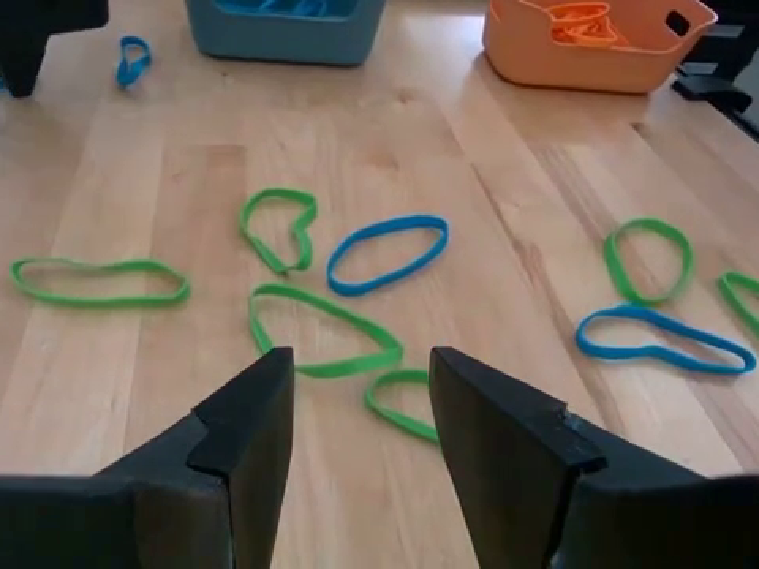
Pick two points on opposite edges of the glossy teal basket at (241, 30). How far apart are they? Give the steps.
Real size ≈ 13.5 cm
Edge pixels: (192, 33), (375, 33)
Size in pixels = 375 - 192 = 183 px
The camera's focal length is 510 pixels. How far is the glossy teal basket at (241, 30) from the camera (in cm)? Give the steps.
Depth = focal length × real size / size in pixels = 510 × 13.5 / 183 = 37.6 cm
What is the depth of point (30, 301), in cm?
22.3
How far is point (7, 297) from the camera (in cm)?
22.3
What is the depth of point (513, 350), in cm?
22.6
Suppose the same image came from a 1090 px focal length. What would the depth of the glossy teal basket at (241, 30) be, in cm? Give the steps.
Depth = focal length × real size / size in pixels = 1090 × 13.5 / 183 = 80.4 cm
